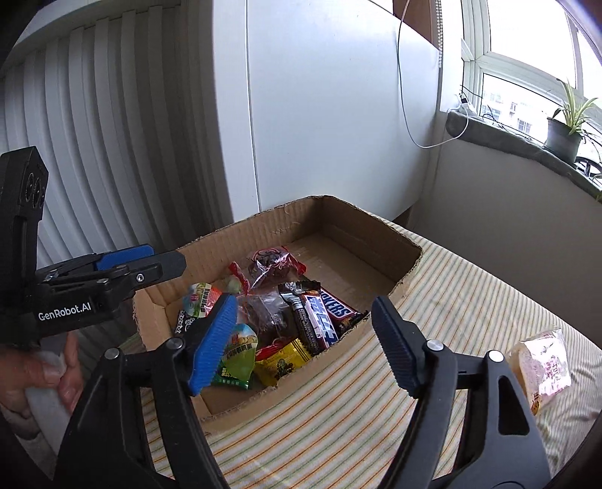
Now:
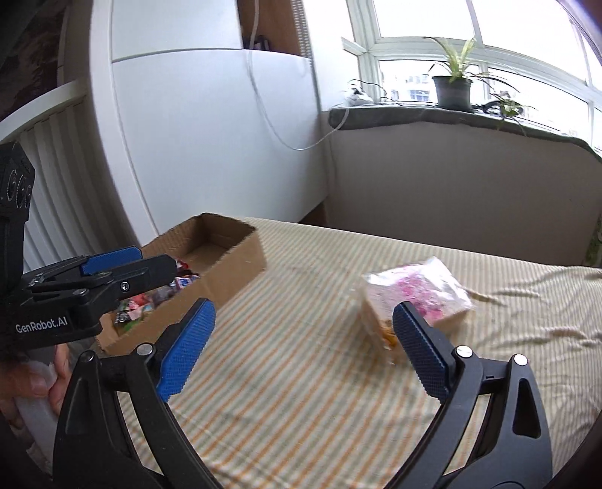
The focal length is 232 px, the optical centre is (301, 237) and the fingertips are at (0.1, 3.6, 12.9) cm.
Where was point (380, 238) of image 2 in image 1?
[508, 286]
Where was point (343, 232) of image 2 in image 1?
[476, 268]
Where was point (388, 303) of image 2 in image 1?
[538, 377]
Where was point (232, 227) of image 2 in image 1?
[371, 229]
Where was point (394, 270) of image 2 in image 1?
[542, 340]
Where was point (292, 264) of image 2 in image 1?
[434, 297]
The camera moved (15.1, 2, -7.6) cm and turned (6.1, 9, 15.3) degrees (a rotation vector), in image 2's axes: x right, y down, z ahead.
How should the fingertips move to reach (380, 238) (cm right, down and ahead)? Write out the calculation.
In image 1: (508, 286)
Lens distortion: too large to triangulate
Estimated depth ≈ 34.9 cm
Right of the camera ≈ 12.4 cm
Down from the camera ≈ 0.1 cm
From the fingertips = (right, down, depth) - fingertips = (12.4, 0.1, 34.9) - (0.1, 3.6, 12.9) = (12.3, -3.5, 22.0) cm
Would closing now pinch that exact spot? no
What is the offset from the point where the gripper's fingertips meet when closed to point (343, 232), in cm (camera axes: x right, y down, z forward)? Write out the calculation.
In image 1: (476, 268)
Lens distortion: too large to triangulate
Estimated depth ≈ 37.8 cm
Right of the camera = (x - centre x) × depth / focal length = (343 - 301) × 37.8 / 232 = 6.8 cm
Down from the camera = (y - centre y) × depth / focal length = (232 - 237) × 37.8 / 232 = -0.8 cm
From the fingertips = (right, down, depth) - fingertips = (6.8, -0.8, 37.8) - (0.1, 3.6, 12.9) = (6.7, -4.4, 24.9) cm
Would closing now pinch that exact spot? no
